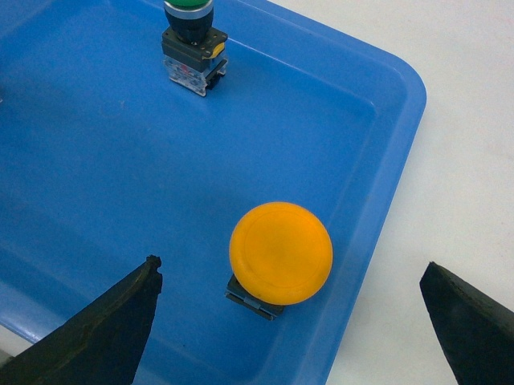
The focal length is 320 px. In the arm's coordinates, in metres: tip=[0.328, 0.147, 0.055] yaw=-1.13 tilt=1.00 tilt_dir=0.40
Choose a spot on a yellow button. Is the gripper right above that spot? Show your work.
Yellow button: at (281, 245)
Where the gripper would land: (286, 282)
Offset right in the image ≈ -0.002 m
Offset up in the image ≈ 0.013 m
Image right, in the arm's axes = (cos(yaw), sin(yaw)) = (cos(-1.13), sin(-1.13)) = (0.427, -0.904)
Image up, in the arm's axes = (-sin(yaw), cos(yaw)) = (0.904, 0.427)
Move = offset right · image right + offset up · image up = -0.002 · (0.427, -0.904) + 0.013 · (0.904, 0.427) = (0.011, 0.007) m
New position = tip + move = (0.328, 0.147) + (0.011, 0.007) = (0.339, 0.154) m
Length of the move = √(0.011² + 0.007²) = 0.013 m
Lined up (within 0.02 m)? 0.013 < 0.02, so yes
